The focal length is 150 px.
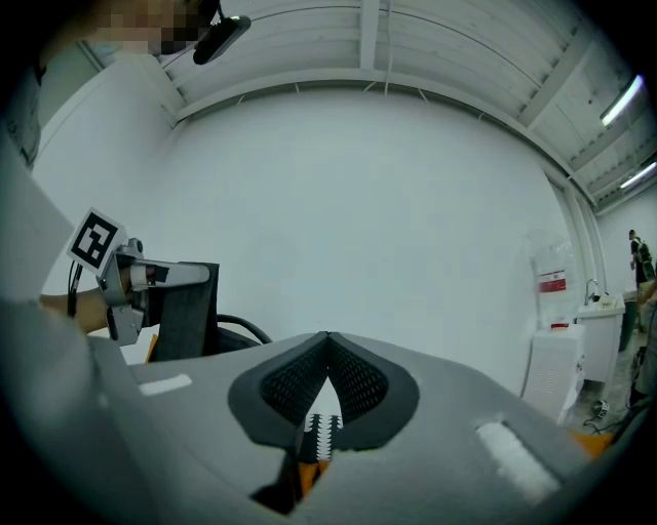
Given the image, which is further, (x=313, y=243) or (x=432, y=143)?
(x=432, y=143)

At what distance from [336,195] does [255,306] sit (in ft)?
1.82

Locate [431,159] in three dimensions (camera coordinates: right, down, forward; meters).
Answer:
(0.558, -0.546, 0.661)

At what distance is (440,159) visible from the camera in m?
0.66

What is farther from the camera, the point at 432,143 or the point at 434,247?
the point at 432,143

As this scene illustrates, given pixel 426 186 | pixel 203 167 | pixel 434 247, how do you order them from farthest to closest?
pixel 203 167, pixel 426 186, pixel 434 247

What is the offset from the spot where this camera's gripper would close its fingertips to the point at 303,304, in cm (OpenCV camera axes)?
(-8.1, 10.2, 42.9)

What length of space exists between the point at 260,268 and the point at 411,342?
62.7cm

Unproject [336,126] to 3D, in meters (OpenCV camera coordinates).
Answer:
(0.048, -0.800, 0.759)

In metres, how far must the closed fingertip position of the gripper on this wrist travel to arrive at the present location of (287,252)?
0.51

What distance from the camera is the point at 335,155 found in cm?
69.4

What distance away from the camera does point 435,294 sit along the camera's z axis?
0.51m

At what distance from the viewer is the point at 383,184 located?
2.078 feet

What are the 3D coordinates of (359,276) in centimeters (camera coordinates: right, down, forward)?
(11.2, 5.7, 54.5)

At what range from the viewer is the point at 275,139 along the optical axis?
2.511ft

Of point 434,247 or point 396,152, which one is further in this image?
point 396,152

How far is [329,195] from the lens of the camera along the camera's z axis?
0.64 m

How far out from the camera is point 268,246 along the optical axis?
598mm

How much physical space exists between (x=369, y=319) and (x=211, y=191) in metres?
1.01

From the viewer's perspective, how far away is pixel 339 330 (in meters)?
0.50

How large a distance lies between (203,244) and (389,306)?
2.804 ft

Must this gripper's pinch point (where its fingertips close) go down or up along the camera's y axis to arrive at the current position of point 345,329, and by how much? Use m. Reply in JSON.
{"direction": "down", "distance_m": 0.184}

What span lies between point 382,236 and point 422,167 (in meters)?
0.47

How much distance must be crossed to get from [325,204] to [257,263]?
0.37 meters

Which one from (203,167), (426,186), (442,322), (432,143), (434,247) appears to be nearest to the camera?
(442,322)

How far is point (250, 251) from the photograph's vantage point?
600 mm

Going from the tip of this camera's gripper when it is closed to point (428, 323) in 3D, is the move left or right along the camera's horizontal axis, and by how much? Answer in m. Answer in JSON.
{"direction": "right", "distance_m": 0.371}
